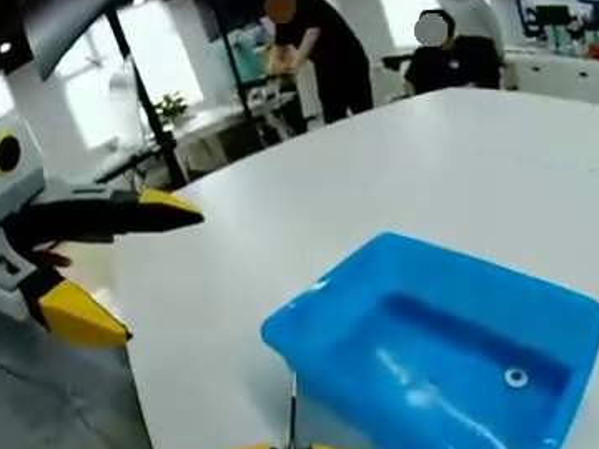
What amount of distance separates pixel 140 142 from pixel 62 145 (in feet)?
11.648

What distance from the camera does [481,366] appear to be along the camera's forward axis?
0.610 ft

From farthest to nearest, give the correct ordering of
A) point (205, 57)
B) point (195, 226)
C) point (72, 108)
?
1. point (205, 57)
2. point (72, 108)
3. point (195, 226)

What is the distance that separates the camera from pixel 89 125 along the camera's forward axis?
11.316ft

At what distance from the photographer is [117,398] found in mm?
236

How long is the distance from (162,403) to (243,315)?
0.108 metres

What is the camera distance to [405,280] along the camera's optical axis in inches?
9.80

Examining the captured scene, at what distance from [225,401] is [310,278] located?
0.473ft

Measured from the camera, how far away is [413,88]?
1.948 meters

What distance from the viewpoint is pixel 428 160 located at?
524 millimetres

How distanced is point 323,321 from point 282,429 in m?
0.076

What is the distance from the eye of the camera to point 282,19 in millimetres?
1739

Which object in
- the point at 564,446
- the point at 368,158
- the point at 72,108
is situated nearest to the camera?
the point at 564,446

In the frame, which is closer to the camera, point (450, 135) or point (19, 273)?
point (19, 273)

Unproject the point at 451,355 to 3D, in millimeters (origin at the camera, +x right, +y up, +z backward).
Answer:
(100, -81, -202)

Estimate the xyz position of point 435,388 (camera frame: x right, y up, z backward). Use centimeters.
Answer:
(8.3, -9.6, -18.5)

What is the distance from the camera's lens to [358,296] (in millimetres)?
241

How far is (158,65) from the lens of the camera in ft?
12.101

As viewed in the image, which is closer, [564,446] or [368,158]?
[564,446]

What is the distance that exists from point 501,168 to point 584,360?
37.5cm

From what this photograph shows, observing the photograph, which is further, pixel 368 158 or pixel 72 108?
pixel 72 108

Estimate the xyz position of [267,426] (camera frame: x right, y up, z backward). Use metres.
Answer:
(-0.020, -0.126, -0.195)

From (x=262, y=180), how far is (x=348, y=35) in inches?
68.42
